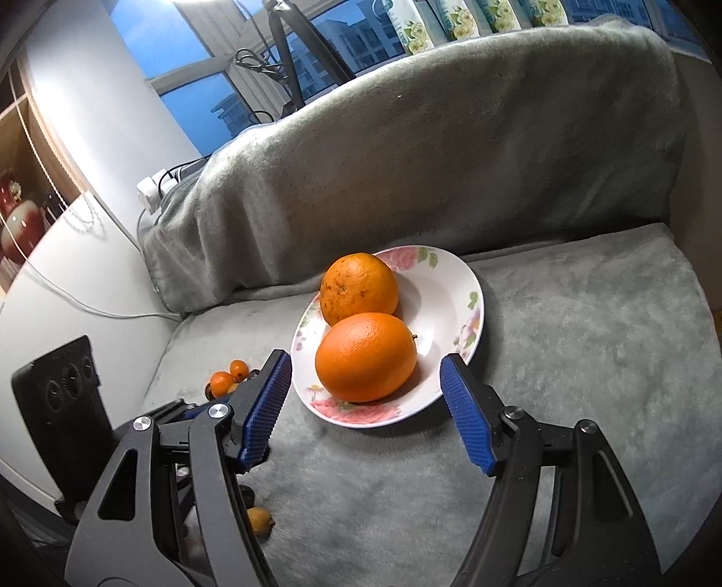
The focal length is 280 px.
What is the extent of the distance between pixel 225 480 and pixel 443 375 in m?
0.09

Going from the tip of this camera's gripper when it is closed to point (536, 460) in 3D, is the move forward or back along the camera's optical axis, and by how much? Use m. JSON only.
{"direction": "back", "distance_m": 0.079}

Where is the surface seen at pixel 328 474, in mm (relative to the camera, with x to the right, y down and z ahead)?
(-27, 148, 180)

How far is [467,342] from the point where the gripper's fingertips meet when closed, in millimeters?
85

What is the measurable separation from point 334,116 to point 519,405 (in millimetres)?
257

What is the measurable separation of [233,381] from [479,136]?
1.176ft

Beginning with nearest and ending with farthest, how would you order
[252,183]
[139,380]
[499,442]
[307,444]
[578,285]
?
[499,442]
[578,285]
[307,444]
[252,183]
[139,380]

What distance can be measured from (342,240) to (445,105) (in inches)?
6.95

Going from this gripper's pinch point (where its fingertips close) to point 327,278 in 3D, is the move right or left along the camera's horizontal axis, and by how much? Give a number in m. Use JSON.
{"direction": "left", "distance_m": 0.032}

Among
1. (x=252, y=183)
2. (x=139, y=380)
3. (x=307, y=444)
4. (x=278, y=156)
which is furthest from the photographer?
(x=139, y=380)

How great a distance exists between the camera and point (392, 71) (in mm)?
164

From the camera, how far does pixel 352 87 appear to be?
182mm

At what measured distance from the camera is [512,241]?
24.3cm

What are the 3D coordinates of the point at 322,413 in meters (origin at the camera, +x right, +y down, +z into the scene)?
(-0.030, 0.095, 0.190)

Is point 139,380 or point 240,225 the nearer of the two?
point 240,225

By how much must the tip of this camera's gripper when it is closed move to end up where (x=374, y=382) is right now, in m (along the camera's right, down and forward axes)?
(0.006, 0.027, 0.045)

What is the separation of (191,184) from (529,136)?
401mm

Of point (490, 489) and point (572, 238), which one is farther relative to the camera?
point (572, 238)

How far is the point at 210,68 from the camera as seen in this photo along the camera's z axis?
2.076 ft

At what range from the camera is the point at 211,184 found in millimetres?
284

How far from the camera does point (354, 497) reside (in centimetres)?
15.7

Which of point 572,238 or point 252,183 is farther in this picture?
point 252,183

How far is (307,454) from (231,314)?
297 millimetres

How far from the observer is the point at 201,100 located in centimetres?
68.1

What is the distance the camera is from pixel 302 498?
0.17 metres

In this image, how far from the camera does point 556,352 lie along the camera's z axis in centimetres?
16.0

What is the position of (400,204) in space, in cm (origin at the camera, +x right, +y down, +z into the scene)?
(3.4, -7.5, 24.8)
